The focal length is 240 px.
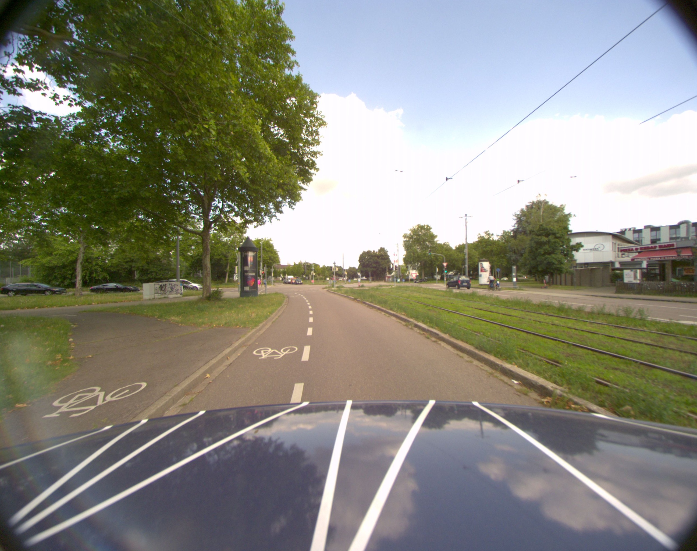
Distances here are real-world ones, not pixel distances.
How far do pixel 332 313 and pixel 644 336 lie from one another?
999 centimetres

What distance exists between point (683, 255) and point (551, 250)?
10.4 m

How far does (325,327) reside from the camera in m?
8.03

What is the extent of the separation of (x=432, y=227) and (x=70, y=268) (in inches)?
3111

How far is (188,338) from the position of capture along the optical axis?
659 cm

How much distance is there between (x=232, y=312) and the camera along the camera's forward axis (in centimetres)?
1082

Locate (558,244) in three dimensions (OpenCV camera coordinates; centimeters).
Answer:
(2400, -385, 2810)

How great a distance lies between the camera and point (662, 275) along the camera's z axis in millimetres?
23289

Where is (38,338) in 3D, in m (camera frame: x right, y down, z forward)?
(-7.88, 1.52, 6.19)

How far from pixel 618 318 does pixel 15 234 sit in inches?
1345

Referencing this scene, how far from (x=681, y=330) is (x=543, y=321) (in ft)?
9.95

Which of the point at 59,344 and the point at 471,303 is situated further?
the point at 471,303

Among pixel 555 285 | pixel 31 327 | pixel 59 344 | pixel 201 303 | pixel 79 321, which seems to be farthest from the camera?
pixel 555 285

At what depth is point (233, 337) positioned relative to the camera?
261 inches

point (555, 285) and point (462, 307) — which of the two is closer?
point (462, 307)

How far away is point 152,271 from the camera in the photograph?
46.8m

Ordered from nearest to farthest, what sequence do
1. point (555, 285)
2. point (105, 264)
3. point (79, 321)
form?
point (79, 321) < point (555, 285) < point (105, 264)

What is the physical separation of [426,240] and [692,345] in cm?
7015

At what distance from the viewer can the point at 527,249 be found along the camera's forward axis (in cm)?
3454

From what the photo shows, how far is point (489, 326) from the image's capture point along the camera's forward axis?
7.98m

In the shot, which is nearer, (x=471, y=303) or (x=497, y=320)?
(x=497, y=320)

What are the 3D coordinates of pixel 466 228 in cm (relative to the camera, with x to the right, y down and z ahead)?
(1746, -740, 3652)

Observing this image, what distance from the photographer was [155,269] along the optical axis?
45.6 meters
